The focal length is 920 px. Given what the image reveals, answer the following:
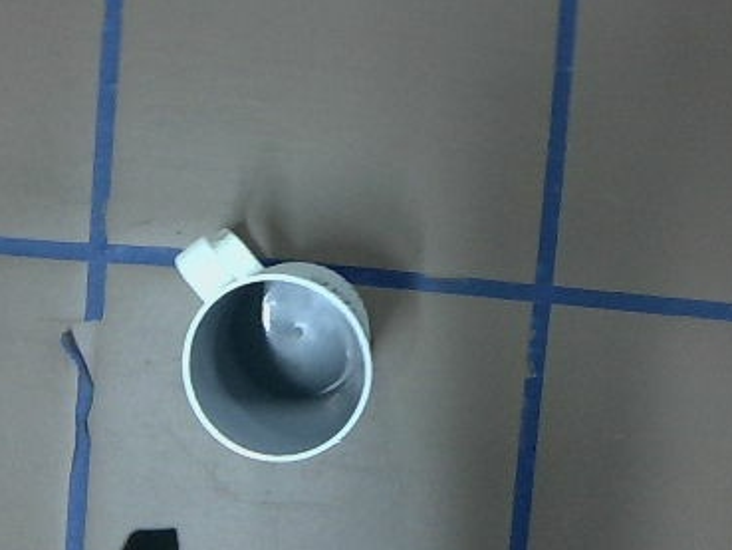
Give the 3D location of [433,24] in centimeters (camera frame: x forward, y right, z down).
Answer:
(47.9, 3.6, -13.2)

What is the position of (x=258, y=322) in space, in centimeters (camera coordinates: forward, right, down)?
(49.6, -5.7, 2.5)

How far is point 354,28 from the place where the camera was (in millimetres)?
480

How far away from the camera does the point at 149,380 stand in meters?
0.502

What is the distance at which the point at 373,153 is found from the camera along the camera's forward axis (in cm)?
48.6

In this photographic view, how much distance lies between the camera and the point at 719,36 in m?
0.476

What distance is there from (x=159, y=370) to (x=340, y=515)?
0.411 feet

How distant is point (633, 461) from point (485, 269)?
0.432 ft

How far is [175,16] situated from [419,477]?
0.279 metres

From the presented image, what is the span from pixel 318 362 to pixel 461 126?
0.148 meters

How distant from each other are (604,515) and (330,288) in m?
0.215

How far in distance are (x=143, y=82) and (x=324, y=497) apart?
0.796 ft

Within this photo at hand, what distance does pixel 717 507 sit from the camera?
50.1cm

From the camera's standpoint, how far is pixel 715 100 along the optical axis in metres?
0.479

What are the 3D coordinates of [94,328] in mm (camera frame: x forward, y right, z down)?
(499, -146, 29)

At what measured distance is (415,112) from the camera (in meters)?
0.483

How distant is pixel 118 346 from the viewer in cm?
50.0

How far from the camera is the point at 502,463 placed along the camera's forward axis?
502 millimetres
